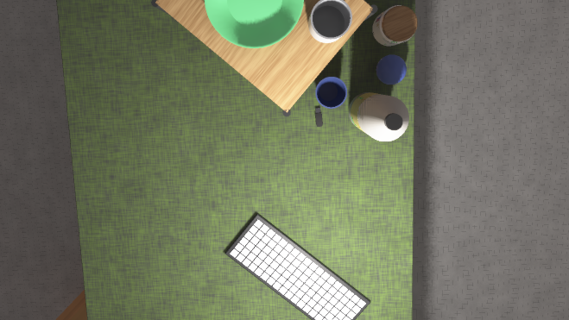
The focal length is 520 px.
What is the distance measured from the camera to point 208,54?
1.219 metres

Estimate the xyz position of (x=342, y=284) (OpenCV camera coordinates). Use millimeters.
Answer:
(142, 306, 1290)

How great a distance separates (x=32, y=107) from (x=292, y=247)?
4.155ft

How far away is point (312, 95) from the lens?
123.3 centimetres

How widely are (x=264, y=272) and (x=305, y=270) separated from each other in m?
0.100

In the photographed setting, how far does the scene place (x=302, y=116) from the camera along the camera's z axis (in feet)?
4.071

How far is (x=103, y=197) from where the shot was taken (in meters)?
1.272

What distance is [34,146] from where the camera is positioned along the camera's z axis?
1987 mm

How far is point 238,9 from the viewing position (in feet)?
3.071

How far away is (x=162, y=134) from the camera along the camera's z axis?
1.248 metres

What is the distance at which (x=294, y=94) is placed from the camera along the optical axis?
0.963 meters

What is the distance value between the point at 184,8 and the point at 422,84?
4.007ft

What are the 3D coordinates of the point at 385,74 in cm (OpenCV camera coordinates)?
(22.3, -18.9, 116.7)

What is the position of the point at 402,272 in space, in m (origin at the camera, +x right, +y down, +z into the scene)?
(0.291, 0.279, 1.300)

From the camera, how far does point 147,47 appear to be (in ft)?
3.990
